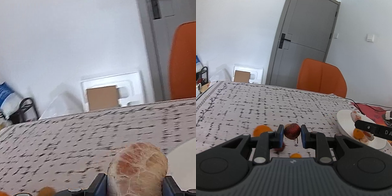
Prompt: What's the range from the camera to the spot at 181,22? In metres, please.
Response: 1.53 metres

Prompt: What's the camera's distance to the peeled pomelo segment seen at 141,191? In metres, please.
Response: 0.11 metres

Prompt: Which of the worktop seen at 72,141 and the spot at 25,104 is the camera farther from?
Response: the spot at 25,104

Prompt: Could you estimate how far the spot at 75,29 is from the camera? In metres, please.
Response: 1.75 metres

